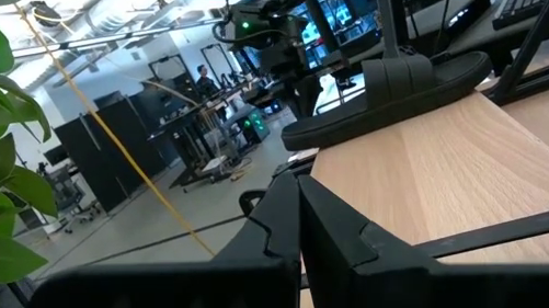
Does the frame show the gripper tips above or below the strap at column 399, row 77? Below
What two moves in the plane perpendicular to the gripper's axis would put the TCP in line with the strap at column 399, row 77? Right 6.4 inches; down 1.7 inches
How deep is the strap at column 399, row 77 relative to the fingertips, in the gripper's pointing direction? 14.1 inches
